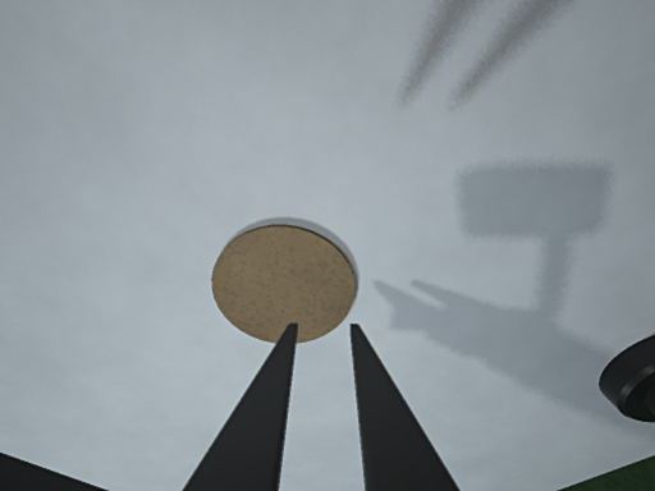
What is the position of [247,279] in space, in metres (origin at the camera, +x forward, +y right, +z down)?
(0.182, -0.053, 0.022)

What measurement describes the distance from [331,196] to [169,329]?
0.16m

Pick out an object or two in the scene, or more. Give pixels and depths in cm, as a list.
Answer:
- coaster (283, 283): 18.4 cm

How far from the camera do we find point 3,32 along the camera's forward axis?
0.409 feet

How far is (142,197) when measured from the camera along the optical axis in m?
0.16

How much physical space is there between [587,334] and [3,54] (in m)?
0.40

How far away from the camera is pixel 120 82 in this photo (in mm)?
134

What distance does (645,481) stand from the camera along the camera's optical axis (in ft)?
1.12

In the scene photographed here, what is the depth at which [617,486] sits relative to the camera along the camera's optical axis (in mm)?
354

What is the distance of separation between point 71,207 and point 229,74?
0.12m

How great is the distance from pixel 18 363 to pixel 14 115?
19.8 centimetres

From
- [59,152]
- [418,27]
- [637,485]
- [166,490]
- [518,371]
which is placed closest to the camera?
[418,27]

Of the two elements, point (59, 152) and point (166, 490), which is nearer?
point (59, 152)

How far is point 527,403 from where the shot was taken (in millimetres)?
253

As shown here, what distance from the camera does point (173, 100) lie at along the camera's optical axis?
0.14 m

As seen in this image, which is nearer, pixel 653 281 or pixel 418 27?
pixel 418 27

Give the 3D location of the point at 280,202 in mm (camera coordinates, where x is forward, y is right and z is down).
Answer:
(163, -28, -25)

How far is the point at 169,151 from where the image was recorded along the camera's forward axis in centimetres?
14.9
